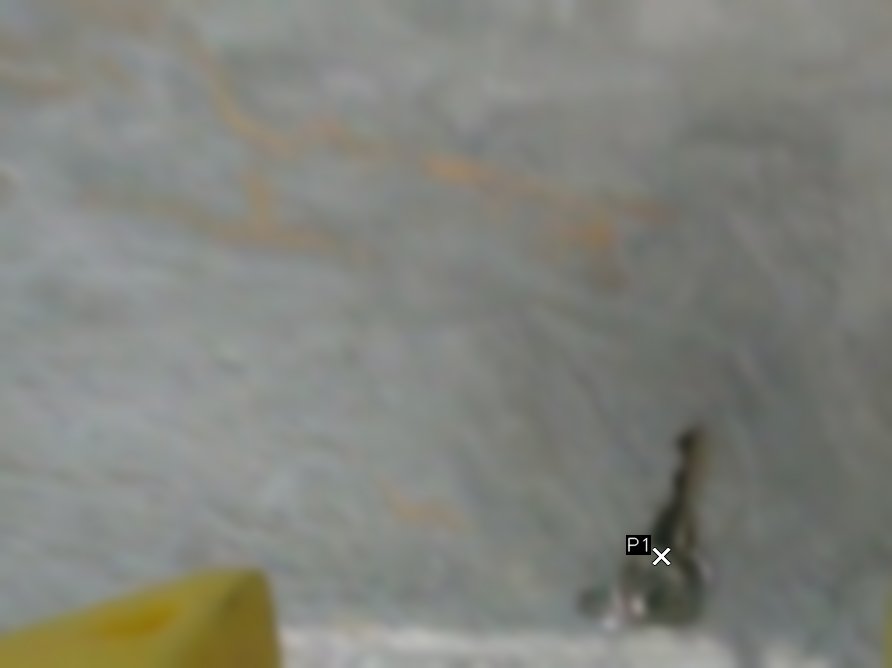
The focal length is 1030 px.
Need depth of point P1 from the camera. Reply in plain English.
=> The depth is 14.8 cm.
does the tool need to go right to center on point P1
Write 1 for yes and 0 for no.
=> 1
